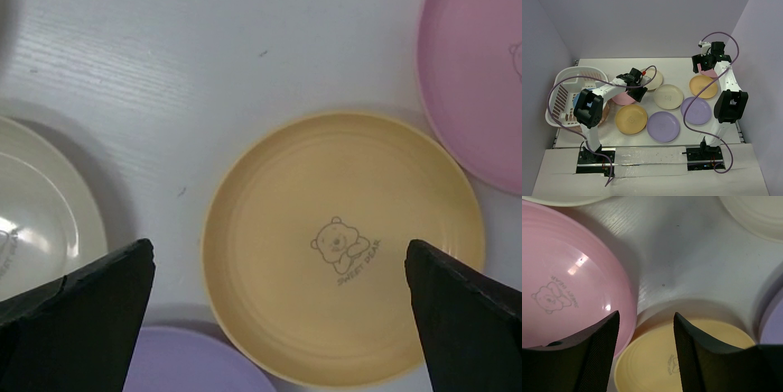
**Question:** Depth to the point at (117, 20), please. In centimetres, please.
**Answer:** about 31.1 centimetres

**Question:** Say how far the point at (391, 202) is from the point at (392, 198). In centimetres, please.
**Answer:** about 0.3 centimetres

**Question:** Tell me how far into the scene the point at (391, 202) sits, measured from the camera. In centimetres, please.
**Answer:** about 31.6 centimetres

